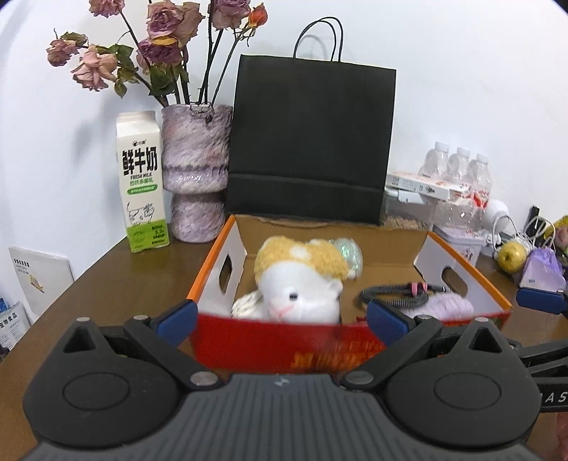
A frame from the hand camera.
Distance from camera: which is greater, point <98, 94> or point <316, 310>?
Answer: point <98, 94>
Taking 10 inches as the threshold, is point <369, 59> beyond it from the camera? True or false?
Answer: True.
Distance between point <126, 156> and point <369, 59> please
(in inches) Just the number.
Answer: 18.7
